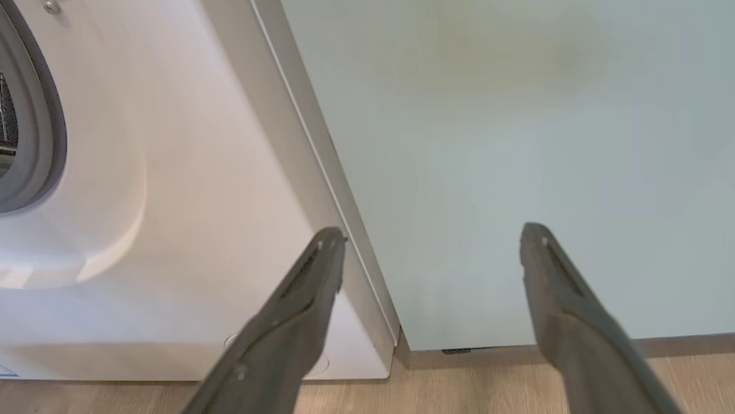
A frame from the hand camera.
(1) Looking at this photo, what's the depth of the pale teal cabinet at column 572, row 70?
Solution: 21.9 cm from the camera.
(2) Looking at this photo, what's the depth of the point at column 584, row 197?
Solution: 28.1 cm from the camera.
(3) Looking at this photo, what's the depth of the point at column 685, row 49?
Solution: 20.1 cm from the camera.
